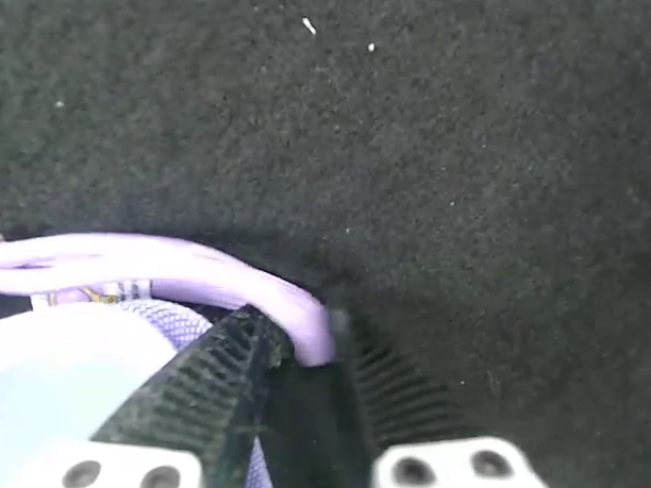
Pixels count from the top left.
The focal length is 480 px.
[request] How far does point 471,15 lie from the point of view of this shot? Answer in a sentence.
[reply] The depth is 11.6cm.
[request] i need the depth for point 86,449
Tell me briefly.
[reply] Somewhere near 7.7cm.
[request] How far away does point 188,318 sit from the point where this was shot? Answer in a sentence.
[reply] Point 188,318 sits about 12.3cm away.
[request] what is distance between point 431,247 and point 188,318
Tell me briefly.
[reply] Close to 6.5cm.
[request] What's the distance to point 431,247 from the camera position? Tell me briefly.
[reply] About 12.8cm.
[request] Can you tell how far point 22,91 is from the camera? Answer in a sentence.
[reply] Its depth is about 12.1cm.
